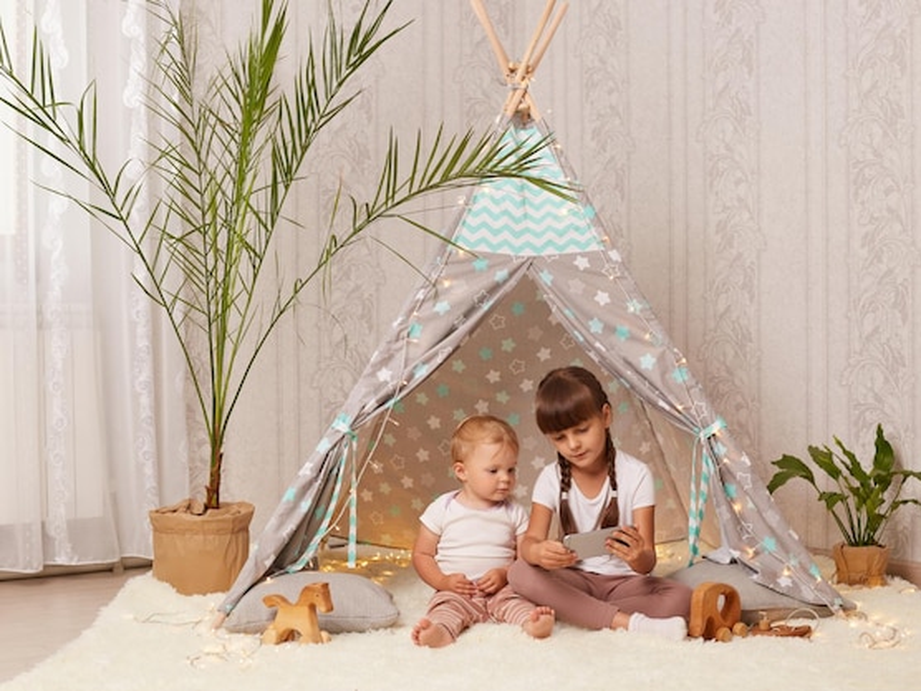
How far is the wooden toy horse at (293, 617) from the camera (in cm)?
272.1
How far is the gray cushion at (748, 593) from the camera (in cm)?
290.2
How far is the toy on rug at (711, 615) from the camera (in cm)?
276.2
